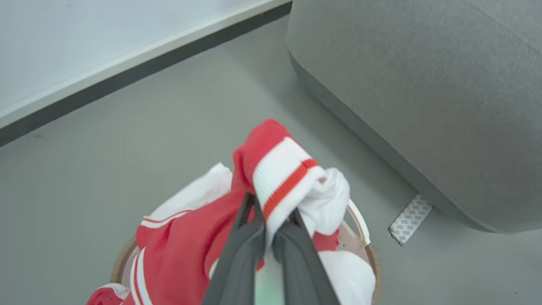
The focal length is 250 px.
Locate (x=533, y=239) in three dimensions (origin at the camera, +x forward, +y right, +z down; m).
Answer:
(0.527, 0.586, 0.192)

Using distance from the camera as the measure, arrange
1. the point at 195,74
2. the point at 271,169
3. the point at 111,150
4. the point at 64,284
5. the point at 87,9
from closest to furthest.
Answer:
the point at 271,169 < the point at 64,284 < the point at 87,9 < the point at 111,150 < the point at 195,74

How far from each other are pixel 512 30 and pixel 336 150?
341 mm

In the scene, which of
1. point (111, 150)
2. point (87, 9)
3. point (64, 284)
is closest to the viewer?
point (64, 284)

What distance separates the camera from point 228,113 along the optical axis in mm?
585

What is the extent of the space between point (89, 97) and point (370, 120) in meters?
0.59

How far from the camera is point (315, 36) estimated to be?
46.8 centimetres

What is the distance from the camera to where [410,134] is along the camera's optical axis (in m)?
0.42

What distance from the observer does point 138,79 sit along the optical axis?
59.5 cm

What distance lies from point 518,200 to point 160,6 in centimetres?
70.4

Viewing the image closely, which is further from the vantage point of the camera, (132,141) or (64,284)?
(132,141)

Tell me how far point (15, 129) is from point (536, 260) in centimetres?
112.4

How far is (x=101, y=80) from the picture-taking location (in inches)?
20.79

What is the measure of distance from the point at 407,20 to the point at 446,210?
342 mm

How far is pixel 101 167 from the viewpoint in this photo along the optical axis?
0.48 metres

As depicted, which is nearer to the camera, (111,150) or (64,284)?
(64,284)

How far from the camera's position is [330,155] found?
0.56 meters

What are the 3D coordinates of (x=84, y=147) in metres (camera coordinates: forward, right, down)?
(0.495, -0.387, -0.012)

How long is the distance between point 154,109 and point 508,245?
830 mm

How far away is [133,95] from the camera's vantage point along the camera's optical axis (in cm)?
57.5

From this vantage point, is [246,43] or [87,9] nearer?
[87,9]

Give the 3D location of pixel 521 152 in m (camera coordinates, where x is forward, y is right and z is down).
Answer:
(0.309, 0.316, 0.000)

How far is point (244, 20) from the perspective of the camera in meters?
0.69
